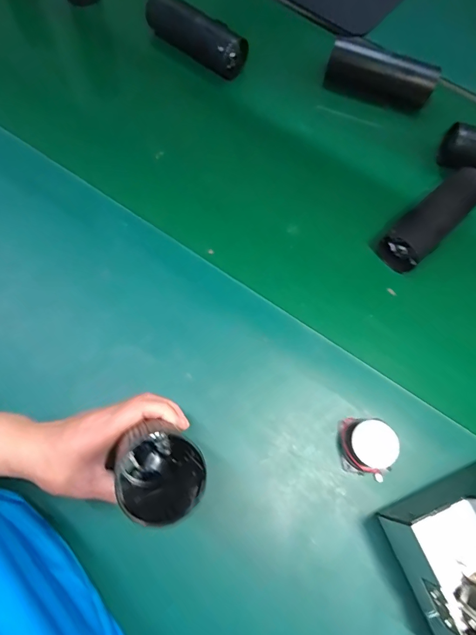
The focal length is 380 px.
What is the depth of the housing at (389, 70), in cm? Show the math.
Edge pixels: (329, 56), (433, 91)
Physical span ≈ 16.8 cm
Span in pixels = √((433 − 329)² + (91 − 56)²) = 110 px
Depth = focal length × physical span / span in pixels = 380 × 16.8 / 110 = 58.0 cm
